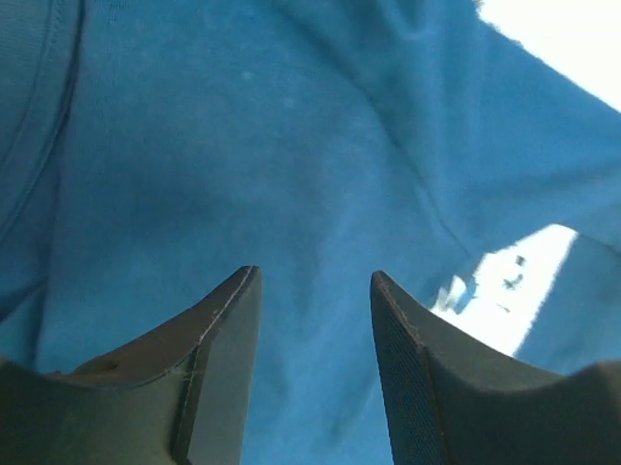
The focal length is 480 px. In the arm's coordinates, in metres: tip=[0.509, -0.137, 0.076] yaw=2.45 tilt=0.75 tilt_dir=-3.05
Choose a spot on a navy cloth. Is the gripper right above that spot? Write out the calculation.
Navy cloth: at (188, 103)
Where the gripper would land: (241, 225)
Offset right in the image ≈ -0.019 m
Offset up in the image ≈ 0.049 m
Image right, in the arm's axes = (cos(yaw), sin(yaw)) = (cos(2.45), sin(2.45)) = (-0.770, 0.638)
Image up, in the arm's axes = (-sin(yaw), cos(yaw)) = (-0.638, -0.770)
Move = offset right · image right + offset up · image up = -0.019 · (-0.770, 0.638) + 0.049 · (-0.638, -0.770) = (-0.017, -0.050) m
Goal = tip + move = (0.509, -0.137) + (-0.017, -0.050) = (0.492, -0.187) m
Length of the move = √((-0.017)² + (-0.050)²) = 0.053 m
Lined up (within 0.02 m)? 0.053 ≥ 0.02, so no
